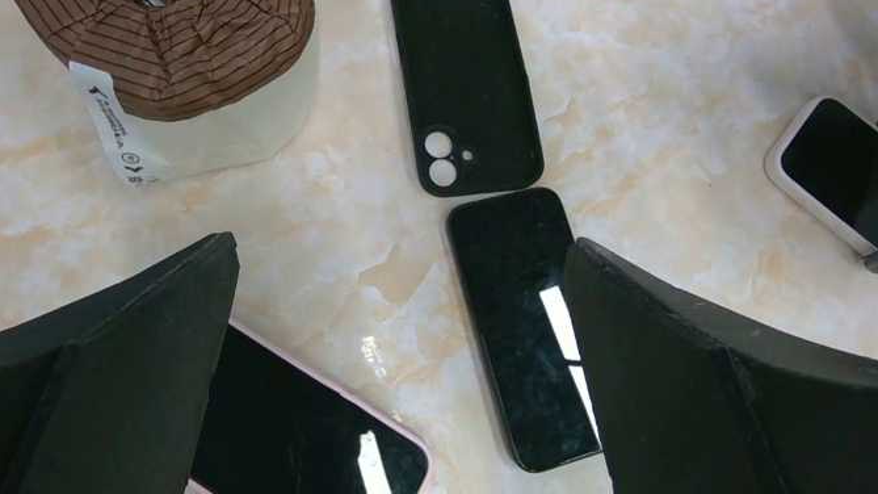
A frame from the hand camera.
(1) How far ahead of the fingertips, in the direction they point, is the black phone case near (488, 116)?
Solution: 17.4cm
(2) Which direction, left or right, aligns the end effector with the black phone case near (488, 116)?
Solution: right
